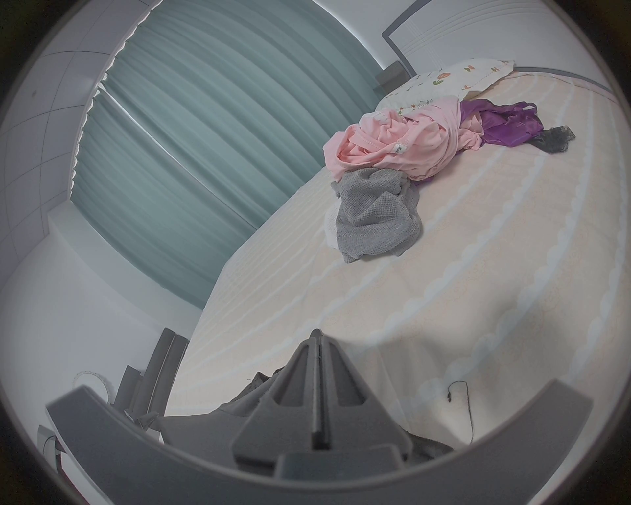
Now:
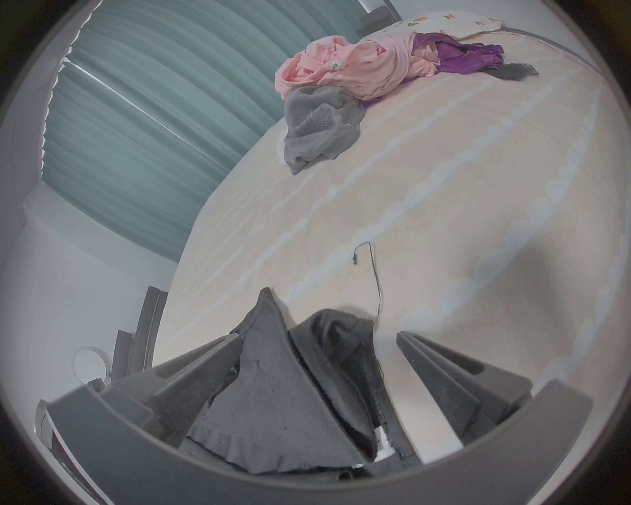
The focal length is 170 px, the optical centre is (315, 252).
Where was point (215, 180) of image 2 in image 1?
[242, 234]
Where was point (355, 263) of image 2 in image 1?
[449, 400]
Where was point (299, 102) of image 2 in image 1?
[359, 189]
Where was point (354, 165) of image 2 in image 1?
[430, 273]
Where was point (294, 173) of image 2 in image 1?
[348, 261]
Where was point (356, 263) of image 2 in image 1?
[450, 400]
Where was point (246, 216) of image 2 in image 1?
[291, 300]
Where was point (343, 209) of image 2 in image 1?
[428, 333]
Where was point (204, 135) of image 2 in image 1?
[233, 190]
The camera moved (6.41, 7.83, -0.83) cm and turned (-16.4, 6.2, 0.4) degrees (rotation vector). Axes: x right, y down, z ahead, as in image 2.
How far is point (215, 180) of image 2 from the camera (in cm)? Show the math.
Same point in image 1: (242, 234)
Lens distortion: too large to triangulate
Depth by eye ~ 136.0 cm
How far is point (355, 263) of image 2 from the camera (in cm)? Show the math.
Same point in image 1: (449, 400)
Lens distortion: too large to triangulate
Depth by eye ~ 13.5 cm
